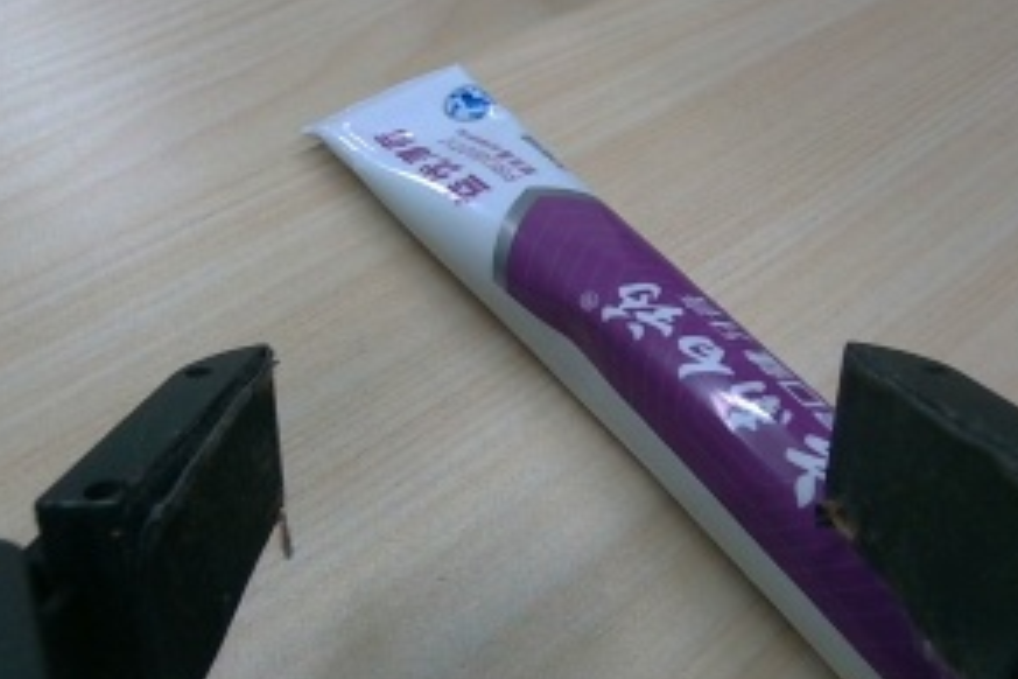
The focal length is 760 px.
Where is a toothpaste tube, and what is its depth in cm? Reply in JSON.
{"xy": [680, 379], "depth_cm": 12.5}
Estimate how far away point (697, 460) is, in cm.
12.3
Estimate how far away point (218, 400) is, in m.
0.083
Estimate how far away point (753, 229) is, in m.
0.178
